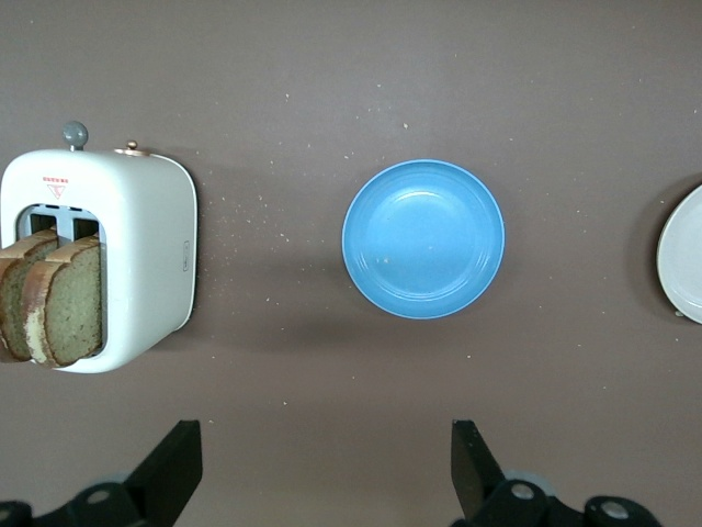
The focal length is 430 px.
1. Should a stitched panorama frame go on the left or right edge to reveal more space on the side of the gripper opposite the toaster?
Right.
2. If the left side of the image is trimmed away right up to the gripper, is the toaster removed?
Yes.
